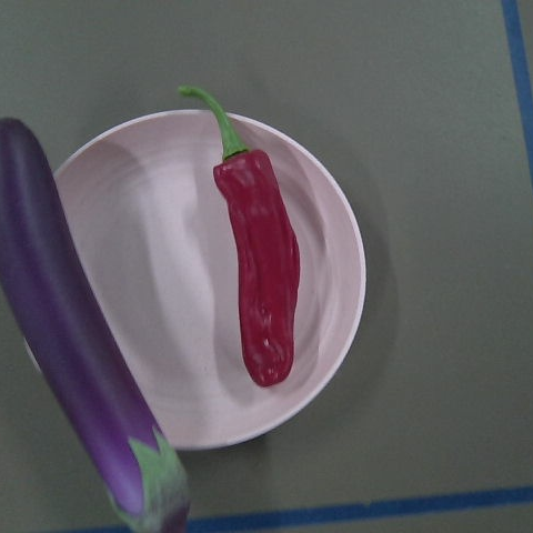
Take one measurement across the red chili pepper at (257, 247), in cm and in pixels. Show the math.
Actual span ≈ 15.4 cm
Edge pixels: (226, 114), (287, 375)
Span in the image = √((287 − 226)² + (375 − 114)²) = 268 px
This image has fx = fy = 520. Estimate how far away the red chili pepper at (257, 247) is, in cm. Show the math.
Distance = focal length × actual span ÷ span in the image = 520 × 15.4 ÷ 268 = 29.9 cm
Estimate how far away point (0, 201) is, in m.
0.252
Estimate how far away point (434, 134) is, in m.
0.334
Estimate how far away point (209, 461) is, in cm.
30.3
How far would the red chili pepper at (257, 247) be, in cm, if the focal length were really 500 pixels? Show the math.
Distance = focal length × actual span ÷ span in the image = 500 × 15.4 ÷ 268 = 28.7 cm
